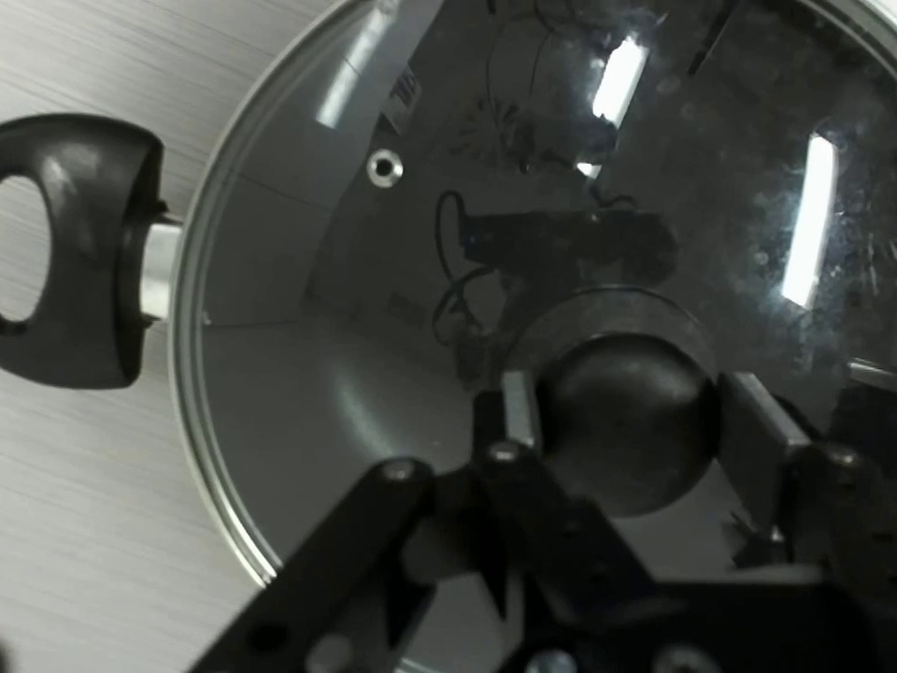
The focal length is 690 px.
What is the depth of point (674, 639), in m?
0.08
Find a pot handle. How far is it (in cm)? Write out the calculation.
Location: (80, 253)
Edges: (25, 379), (69, 114)
Apparent size = sqrt((69 - 25)^2 + (379 - 114)^2) = 269 px
Physical size: about 8.5 cm
Depth = focal length * physical size / apparent size = 690 * 8.5 / 269 = 21.8 cm
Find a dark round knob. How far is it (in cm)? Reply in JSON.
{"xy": [629, 424], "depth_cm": 15.8}
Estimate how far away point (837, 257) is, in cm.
19.6
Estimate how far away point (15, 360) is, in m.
0.22
